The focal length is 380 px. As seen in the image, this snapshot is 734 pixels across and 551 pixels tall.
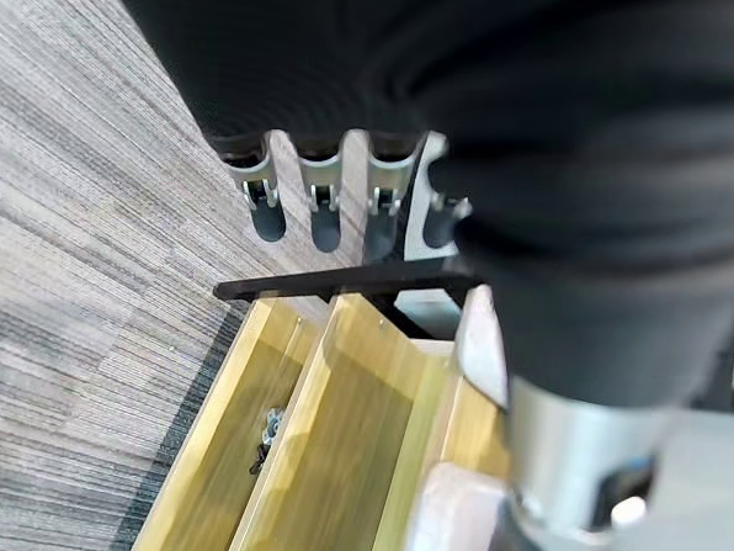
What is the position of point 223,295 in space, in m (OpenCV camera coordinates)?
(-0.224, 0.033, 0.615)

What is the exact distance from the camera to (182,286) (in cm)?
59.2

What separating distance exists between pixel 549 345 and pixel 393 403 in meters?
0.47

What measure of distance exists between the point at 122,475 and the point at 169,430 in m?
0.07

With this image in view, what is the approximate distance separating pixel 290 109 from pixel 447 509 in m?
0.24

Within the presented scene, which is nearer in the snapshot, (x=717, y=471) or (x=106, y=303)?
(x=717, y=471)

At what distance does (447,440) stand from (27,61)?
2.080ft

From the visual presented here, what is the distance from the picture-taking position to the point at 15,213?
46.8 cm

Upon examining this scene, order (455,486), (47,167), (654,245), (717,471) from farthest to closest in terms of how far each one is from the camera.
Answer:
(47,167) > (717,471) > (455,486) > (654,245)

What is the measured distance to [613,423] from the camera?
6.4 cm

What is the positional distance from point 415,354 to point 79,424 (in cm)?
44.3

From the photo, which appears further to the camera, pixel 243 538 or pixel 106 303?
pixel 106 303

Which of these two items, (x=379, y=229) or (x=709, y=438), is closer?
(x=379, y=229)

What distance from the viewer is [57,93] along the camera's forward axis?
505 millimetres

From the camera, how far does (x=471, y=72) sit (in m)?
0.05

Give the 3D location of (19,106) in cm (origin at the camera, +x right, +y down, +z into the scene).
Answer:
(-40.6, -19.7, 47.8)

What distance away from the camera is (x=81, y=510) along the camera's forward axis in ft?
1.60

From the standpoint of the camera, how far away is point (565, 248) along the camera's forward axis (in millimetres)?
54

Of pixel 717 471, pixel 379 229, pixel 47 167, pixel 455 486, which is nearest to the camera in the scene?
pixel 379 229

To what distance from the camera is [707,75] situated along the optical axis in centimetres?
4.0

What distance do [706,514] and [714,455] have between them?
0.06 meters

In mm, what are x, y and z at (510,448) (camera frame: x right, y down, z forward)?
(34, 41, 88)

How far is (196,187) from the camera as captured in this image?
617 mm
